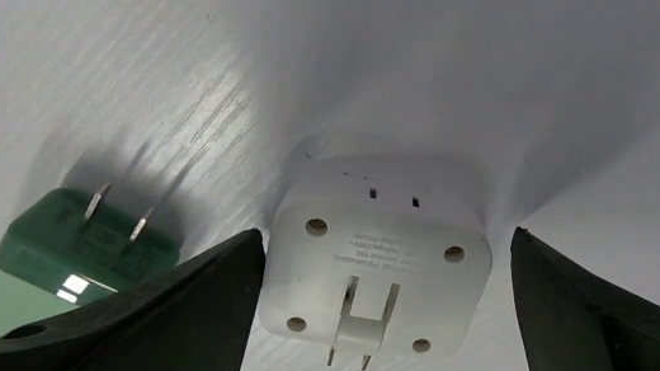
<question>If a plate must go to the left of both the green plug and the white plug block at x=367, y=215 in the image, which one must it go beside, the green plug or the white plug block at x=367, y=215?</question>
<answer>The green plug</answer>
<question>Suppose I mirror this picture across its horizontal axis. Would the green plug then appear on the right or left?</question>
<answer>Left</answer>
